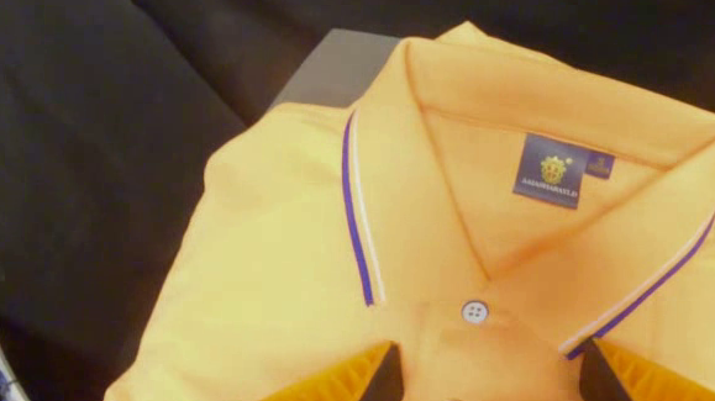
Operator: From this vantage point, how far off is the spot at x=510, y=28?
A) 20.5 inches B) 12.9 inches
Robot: A
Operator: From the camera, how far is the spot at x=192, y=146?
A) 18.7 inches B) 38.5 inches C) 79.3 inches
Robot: B
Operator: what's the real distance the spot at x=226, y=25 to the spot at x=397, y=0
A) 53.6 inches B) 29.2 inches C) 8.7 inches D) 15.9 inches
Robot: D
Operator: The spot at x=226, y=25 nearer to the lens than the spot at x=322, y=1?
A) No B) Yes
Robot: A
